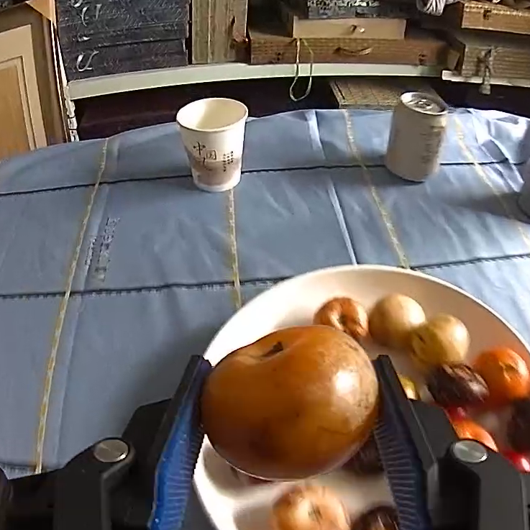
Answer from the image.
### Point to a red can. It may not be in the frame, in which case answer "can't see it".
can't see it

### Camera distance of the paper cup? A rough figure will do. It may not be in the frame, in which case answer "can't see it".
0.42 meters

